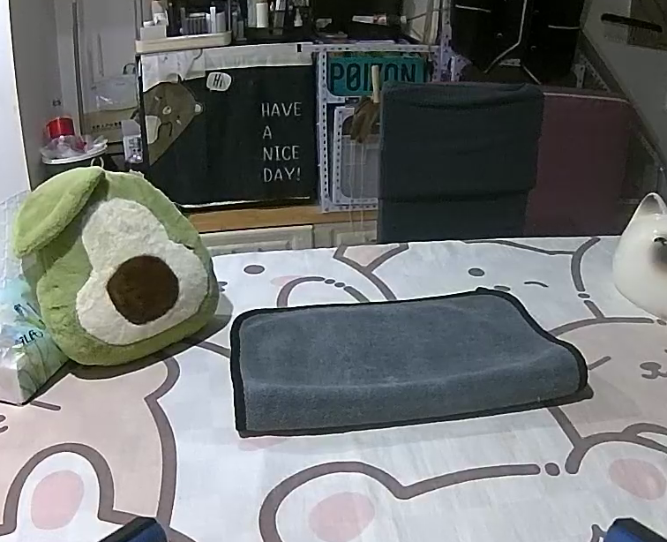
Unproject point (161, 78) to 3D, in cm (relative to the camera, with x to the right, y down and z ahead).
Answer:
(-60.0, -68.1, 217.8)

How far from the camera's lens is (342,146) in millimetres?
2291

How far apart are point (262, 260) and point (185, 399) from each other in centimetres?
28.1

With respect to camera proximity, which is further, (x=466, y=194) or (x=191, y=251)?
(x=466, y=194)

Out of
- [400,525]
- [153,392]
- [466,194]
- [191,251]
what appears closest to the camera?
[400,525]

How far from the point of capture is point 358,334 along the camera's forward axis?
0.63 metres

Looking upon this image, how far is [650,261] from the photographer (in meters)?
0.67

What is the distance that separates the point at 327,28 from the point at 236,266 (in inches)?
75.04

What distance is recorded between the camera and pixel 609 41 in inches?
86.23

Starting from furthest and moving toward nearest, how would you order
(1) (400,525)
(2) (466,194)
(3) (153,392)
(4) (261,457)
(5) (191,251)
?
(2) (466,194)
(5) (191,251)
(3) (153,392)
(4) (261,457)
(1) (400,525)

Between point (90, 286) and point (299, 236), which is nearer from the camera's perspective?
point (90, 286)

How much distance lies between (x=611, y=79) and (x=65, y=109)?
210.1 centimetres

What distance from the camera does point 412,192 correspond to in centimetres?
145.4

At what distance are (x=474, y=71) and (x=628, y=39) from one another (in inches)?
25.34

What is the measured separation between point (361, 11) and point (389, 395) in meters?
2.25

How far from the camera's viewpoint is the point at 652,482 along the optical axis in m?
0.44

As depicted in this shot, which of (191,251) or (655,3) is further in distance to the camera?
(655,3)

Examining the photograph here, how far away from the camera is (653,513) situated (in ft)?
1.36

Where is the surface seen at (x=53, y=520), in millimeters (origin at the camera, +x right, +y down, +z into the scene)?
(-205, 171, 419)

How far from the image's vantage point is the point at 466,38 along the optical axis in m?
2.11

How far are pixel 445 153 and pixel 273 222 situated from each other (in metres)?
1.04

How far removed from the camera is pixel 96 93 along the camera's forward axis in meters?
2.49

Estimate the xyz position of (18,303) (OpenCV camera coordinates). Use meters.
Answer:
(-0.288, 0.021, 0.556)
